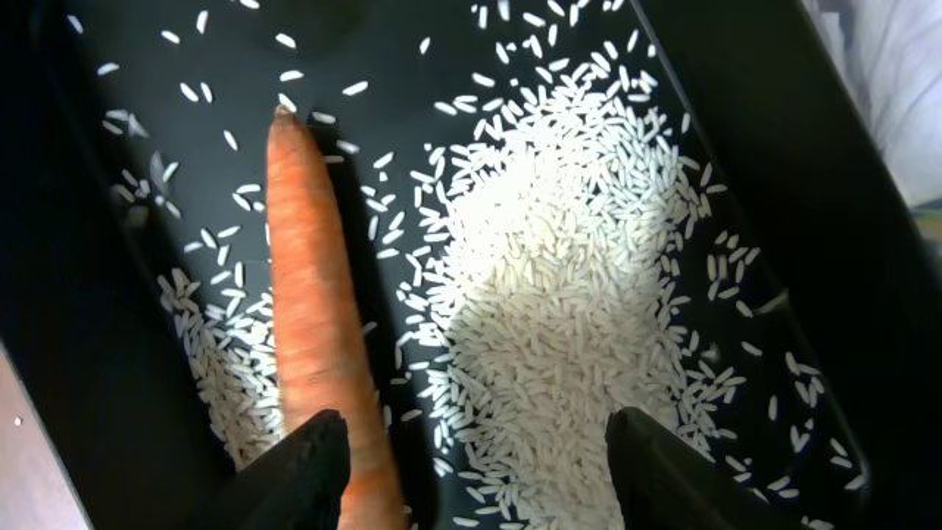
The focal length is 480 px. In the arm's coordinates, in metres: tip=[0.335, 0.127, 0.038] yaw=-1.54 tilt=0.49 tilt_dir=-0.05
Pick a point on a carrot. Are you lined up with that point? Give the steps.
Carrot: pixel (311, 296)
Spot straight below the gripper: (464, 386)
Error right in the image ~ -0.037 m
Error up in the image ~ 0.027 m
Image right, in the arm's axes = (cos(yaw), sin(yaw)) = (cos(-1.54), sin(-1.54)) = (0.031, -1.000)
Image up, in the arm's axes = (-sin(yaw), cos(yaw)) = (1.000, 0.031)
Move = error right * image right + error up * image up = -0.037 * (0.031, -1.000) + 0.027 * (1.000, 0.031) = (0.026, 0.038) m
Goal = tip + move = (0.335, 0.127) + (0.026, 0.038) = (0.361, 0.165) m
Distance to move = sqrt(0.026**2 + 0.038**2) = 0.046 m
Lined up (within 0.02 m)? 0.046 >= 0.02, so no
